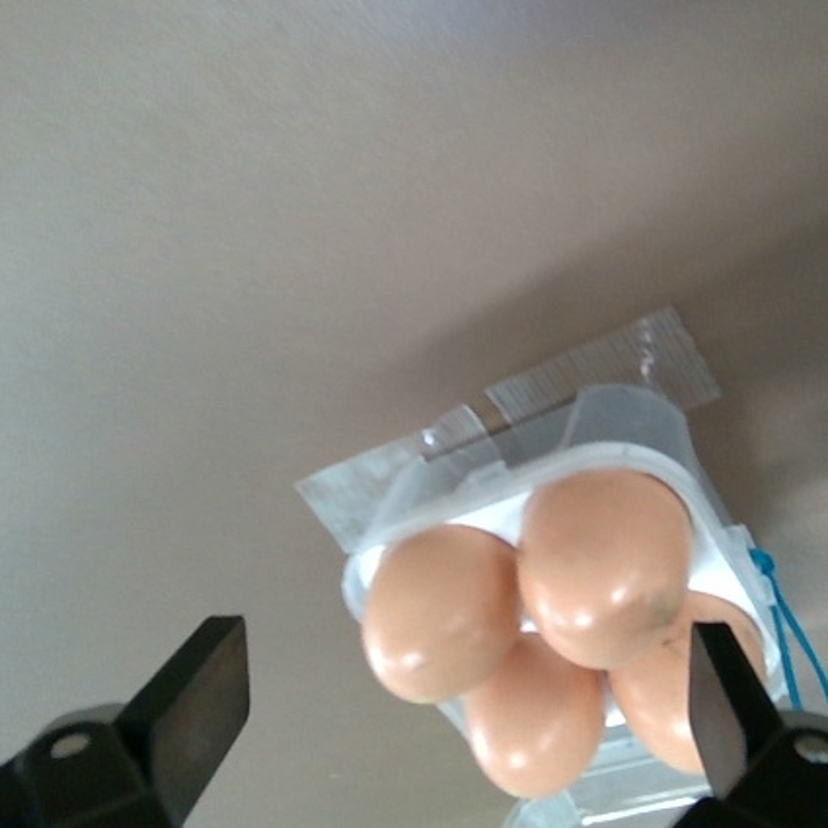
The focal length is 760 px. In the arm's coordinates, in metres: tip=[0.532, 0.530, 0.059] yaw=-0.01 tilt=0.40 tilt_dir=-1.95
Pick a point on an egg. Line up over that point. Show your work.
Egg: pixel (439, 624)
Where the gripper would land: (495, 555)
Error right in the picture ≈ -0.012 m
Error up in the picture ≈ -0.009 m
Picture right, in the arm's axes = (cos(yaw), sin(yaw)) = (cos(-0.01), sin(-0.01)) = (1.000, -0.010)
Picture up, in the arm's axes = (-sin(yaw), cos(yaw)) = (0.010, 1.000)
Move = error right · picture right + error up · picture up = -0.012 · (1.000, -0.010) + (-0.009) · (0.010, 1.000) = (-0.012, -0.009) m
New position = tip + move = (0.532, 0.530) + (-0.012, -0.009) = (0.520, 0.521) m
Length of the move = √((-0.012)² + (-0.009)²) = 0.015 m
Lined up already (within 0.02 m)? 0.015 < 0.02, so yes
